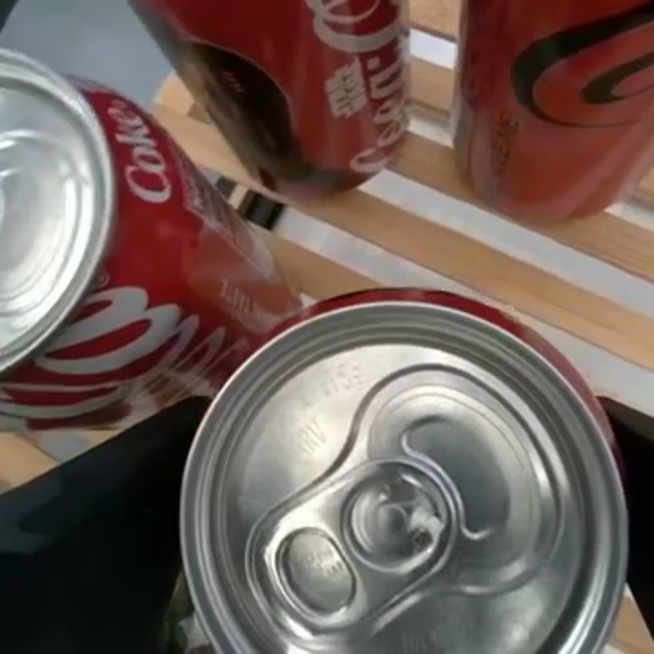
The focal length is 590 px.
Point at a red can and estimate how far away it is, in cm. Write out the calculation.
Pixel: (407, 482)
Opposite edges: (184, 470), (624, 470)
Size in the image = 624 - 184 = 440 px
Real size ≈ 5.3 cm
Distance from the camera = focal length * real size / size in the image = 590 * 5.3 / 440 = 7.1 cm
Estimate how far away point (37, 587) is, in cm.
5.8
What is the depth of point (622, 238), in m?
0.192
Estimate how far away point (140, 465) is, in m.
0.079
